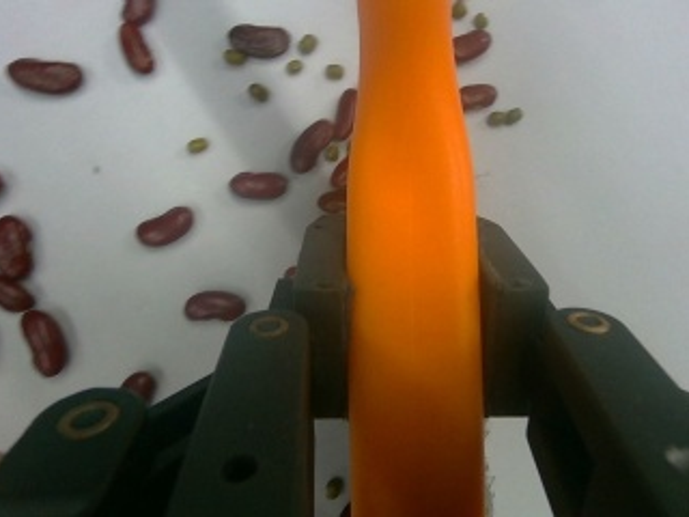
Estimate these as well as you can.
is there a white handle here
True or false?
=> False.
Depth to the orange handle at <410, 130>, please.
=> 6.8 centimetres.
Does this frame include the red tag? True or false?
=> False.
